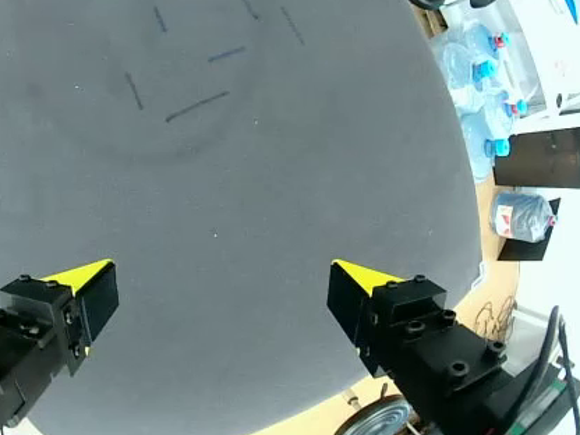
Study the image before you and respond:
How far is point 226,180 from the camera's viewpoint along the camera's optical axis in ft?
0.793

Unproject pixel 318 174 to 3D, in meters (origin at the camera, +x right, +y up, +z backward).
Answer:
(0.026, 0.038, -0.268)

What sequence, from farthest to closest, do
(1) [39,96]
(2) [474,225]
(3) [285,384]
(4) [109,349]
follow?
(2) [474,225] → (3) [285,384] → (4) [109,349] → (1) [39,96]

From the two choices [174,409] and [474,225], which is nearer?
[174,409]

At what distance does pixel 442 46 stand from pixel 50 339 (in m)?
1.117

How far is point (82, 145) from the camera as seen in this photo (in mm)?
197

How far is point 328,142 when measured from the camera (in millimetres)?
266

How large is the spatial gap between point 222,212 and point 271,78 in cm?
12.5

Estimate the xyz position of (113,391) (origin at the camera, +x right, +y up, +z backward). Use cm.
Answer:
(-17.4, -20.3, -23.9)

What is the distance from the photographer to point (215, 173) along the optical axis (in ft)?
0.780

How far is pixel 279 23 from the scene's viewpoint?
9.15 inches

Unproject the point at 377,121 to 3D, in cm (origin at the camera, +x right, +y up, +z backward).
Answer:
(9.1, 9.2, -28.0)

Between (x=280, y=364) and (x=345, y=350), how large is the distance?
2.97 inches

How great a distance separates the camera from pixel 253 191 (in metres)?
0.251

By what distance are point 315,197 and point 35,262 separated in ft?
0.893

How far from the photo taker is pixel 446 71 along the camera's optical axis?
0.775m

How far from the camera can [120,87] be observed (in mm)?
199

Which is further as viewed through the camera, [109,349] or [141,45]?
[109,349]

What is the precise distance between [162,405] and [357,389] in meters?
1.049

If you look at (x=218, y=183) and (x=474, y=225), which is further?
(x=474, y=225)

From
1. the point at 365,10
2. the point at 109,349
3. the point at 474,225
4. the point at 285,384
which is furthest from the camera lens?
the point at 474,225

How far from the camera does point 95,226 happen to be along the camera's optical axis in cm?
21.2

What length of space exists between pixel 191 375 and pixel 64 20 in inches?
14.79
